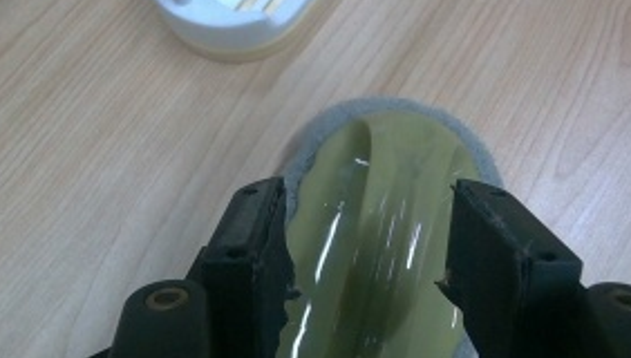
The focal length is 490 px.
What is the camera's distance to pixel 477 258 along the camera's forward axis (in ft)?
0.29

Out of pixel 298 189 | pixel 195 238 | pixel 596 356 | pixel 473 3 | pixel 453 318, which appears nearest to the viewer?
pixel 596 356

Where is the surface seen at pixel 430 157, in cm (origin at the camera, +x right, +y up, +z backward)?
(3.7, 0.7, -15.4)

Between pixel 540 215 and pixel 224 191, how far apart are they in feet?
0.41

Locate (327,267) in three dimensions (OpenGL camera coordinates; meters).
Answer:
(0.004, -0.027, -0.147)

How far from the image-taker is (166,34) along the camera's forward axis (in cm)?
21.2

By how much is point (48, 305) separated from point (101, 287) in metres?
0.02

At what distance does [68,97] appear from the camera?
0.21 m

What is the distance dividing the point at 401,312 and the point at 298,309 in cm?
3.1

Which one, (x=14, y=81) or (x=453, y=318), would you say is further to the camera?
(x=14, y=81)

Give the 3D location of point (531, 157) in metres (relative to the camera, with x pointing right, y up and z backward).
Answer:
(0.087, 0.008, -0.194)

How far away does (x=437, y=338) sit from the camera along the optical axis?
145mm

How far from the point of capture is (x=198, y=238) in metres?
0.19

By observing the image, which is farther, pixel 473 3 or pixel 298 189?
pixel 473 3

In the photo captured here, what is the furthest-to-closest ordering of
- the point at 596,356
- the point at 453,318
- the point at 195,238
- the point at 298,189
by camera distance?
the point at 195,238 → the point at 298,189 → the point at 453,318 → the point at 596,356

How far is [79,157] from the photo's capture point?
199 mm

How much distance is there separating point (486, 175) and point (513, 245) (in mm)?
102

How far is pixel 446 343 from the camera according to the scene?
0.15 metres

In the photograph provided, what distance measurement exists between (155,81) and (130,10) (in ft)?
0.12

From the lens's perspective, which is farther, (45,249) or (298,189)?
(45,249)

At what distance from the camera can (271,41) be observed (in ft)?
0.65

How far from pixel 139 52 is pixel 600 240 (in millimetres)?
203

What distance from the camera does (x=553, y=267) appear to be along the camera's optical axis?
7.1 centimetres
